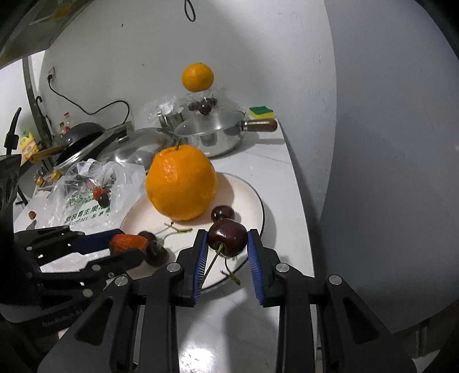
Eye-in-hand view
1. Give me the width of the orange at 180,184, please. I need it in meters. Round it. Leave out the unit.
0.08
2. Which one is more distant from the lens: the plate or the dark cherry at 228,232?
plate
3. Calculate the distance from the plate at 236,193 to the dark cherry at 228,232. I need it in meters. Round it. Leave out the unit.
0.13
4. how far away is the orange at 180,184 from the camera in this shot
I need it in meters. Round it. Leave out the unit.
0.18
